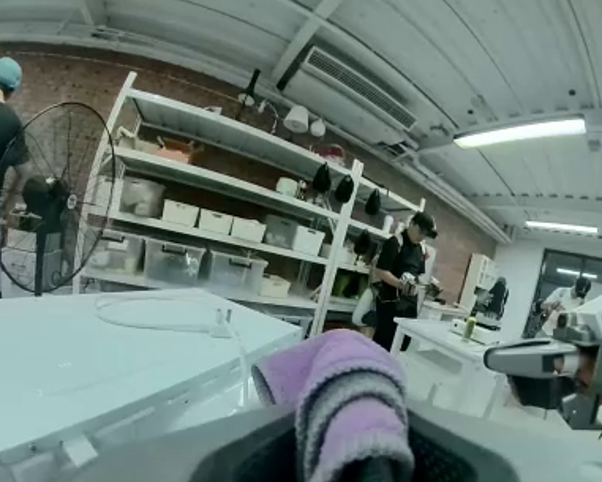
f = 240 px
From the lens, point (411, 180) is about 323.8 cm away.
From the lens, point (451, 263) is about 374.5 cm away.
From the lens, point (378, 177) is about 299.8 cm away.
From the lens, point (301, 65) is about 194.9 cm away.
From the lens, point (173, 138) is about 215.0 cm away.
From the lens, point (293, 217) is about 261.9 cm away.
